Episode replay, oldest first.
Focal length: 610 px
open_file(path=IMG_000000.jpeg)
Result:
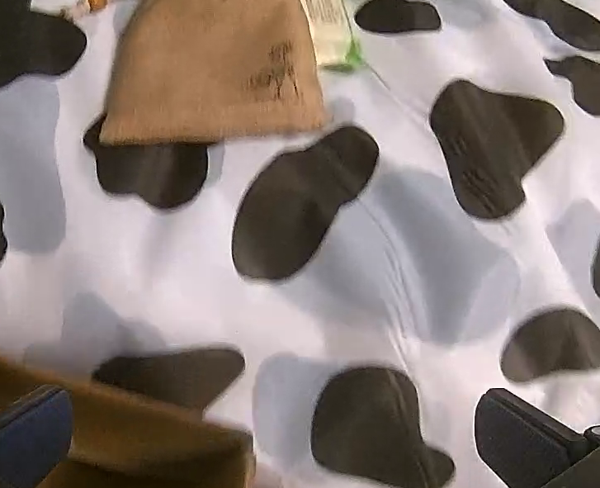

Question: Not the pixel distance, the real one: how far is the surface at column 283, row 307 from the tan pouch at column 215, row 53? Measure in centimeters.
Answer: ~11.7 centimeters.

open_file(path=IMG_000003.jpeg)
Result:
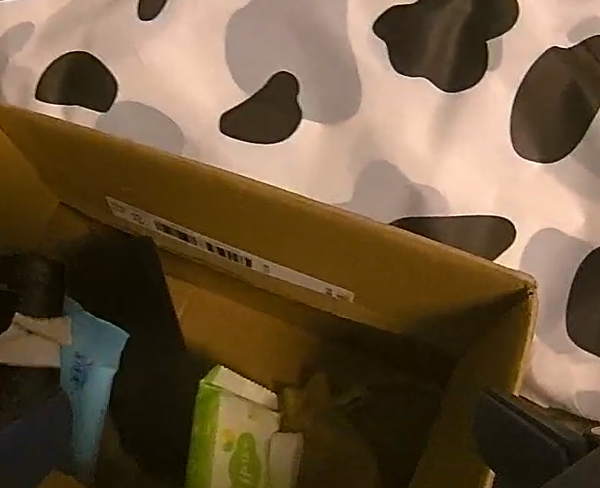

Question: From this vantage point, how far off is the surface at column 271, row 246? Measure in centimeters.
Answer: ~25.8 centimeters.

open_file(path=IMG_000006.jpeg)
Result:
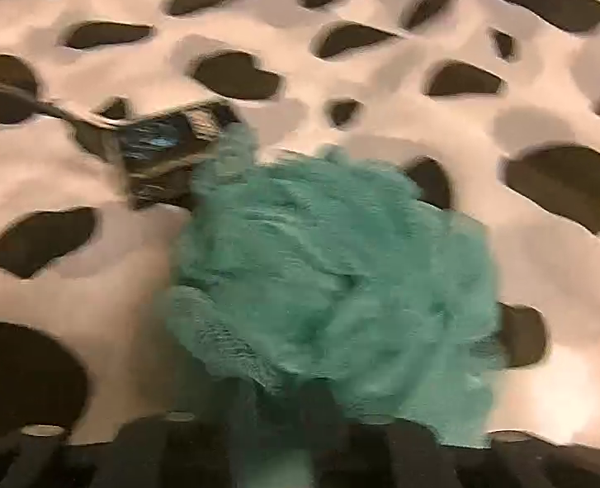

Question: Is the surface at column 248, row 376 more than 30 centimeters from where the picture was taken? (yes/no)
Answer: No.

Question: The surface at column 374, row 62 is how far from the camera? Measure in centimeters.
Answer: ~39.8 centimeters.

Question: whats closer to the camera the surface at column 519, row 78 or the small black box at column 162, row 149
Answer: The small black box at column 162, row 149.

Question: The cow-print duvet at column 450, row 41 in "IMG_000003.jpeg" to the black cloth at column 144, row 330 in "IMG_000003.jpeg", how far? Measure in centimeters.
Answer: ~20.5 centimeters.

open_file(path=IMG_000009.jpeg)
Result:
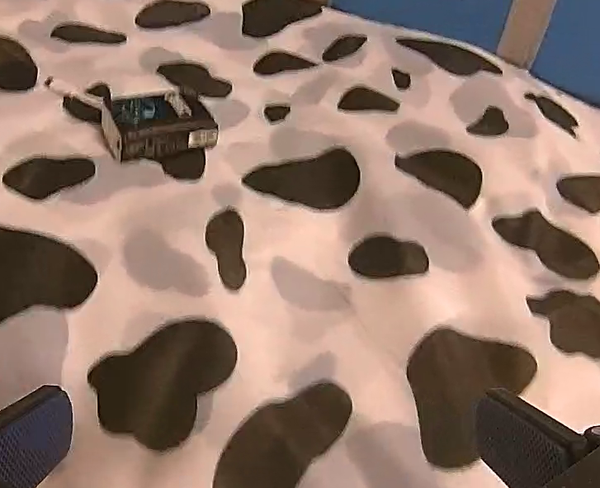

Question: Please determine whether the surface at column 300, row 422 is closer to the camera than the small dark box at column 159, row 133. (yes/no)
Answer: Yes.

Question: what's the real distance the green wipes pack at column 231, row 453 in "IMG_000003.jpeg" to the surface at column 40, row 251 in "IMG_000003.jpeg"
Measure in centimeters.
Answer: ~15.2 centimeters.

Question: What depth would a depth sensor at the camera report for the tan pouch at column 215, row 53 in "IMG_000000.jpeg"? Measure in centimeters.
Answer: ~26.7 centimeters.

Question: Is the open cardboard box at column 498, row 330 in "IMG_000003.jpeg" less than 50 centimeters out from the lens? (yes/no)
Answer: Yes.

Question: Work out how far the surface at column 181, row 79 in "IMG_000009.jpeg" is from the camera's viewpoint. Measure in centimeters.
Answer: ~49.6 centimeters.

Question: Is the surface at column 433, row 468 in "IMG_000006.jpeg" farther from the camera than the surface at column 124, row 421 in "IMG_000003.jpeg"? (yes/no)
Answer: No.

